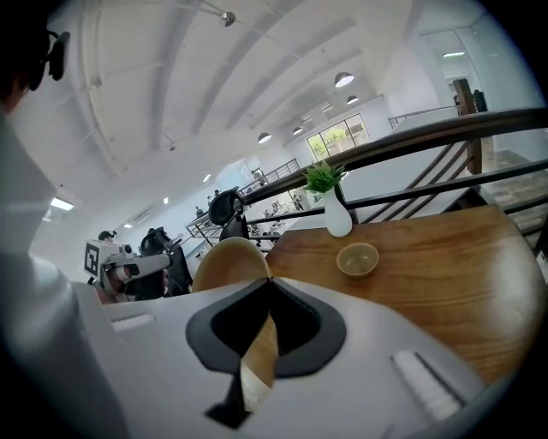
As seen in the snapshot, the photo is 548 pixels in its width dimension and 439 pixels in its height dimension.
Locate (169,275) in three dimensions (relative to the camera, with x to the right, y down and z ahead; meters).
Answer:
(-0.878, 0.523, 0.909)

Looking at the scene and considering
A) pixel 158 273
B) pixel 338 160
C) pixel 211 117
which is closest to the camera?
pixel 158 273

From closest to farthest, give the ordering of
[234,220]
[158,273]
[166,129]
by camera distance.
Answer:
[158,273]
[234,220]
[166,129]

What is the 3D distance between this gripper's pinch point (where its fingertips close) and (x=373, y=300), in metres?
0.338

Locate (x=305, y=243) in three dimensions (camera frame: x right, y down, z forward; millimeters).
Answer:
(168, 132, 594)

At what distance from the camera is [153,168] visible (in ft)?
10.382

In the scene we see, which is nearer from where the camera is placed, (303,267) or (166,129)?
(303,267)

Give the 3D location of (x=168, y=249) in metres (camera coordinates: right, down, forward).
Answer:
(-0.895, 0.290, 0.948)

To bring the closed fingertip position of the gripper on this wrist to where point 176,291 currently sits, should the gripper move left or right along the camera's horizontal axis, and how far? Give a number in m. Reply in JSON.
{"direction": "left", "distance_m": 0.852}

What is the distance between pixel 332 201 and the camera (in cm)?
46.6

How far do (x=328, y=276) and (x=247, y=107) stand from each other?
18.259 feet

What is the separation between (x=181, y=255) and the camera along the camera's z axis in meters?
1.158

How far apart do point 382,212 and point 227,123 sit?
5666 mm

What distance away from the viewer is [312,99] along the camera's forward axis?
458.4cm

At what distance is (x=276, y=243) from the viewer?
72.8cm

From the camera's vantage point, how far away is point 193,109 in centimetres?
276.8

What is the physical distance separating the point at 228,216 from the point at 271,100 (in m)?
5.579

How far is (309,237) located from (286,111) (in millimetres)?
6760

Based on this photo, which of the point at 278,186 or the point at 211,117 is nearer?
the point at 278,186

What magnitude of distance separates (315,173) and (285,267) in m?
0.393

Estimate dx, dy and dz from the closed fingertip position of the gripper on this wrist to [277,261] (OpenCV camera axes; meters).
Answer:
(0.044, 0.161, 0.477)

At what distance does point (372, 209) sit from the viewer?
1.820 meters

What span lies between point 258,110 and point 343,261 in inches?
234.56

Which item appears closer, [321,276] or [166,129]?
[321,276]

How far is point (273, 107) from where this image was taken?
14.693ft

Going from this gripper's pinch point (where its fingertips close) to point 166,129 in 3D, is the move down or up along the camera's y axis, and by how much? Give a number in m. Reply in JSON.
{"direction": "up", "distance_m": 2.532}

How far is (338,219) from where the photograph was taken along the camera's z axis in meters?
0.476
